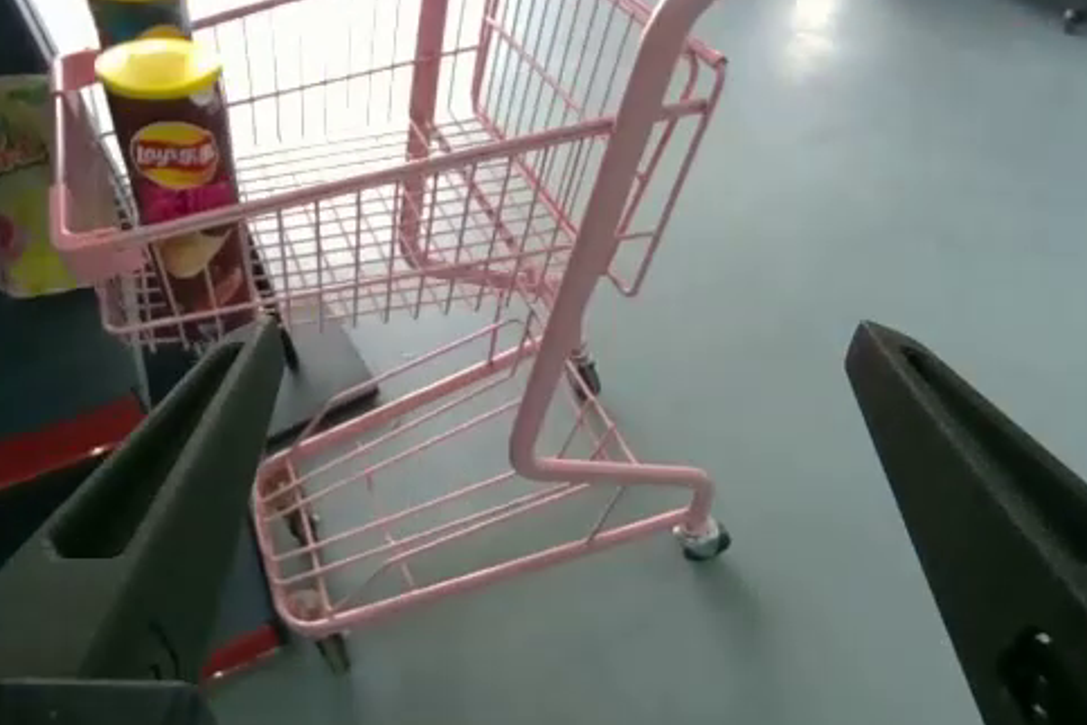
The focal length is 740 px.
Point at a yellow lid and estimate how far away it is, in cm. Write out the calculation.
Position in the image: (151, 66)
Opposite edges: (95, 68), (219, 68)
Size in pixels = 219 − 95 = 124 px
Actual size ≈ 7.0 cm
Distance from the camera = focal length × actual size / size in pixels = 740 × 7.0 / 124 = 41.8 cm
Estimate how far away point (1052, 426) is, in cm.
127.8
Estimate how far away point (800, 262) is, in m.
1.539
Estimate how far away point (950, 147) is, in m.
1.818
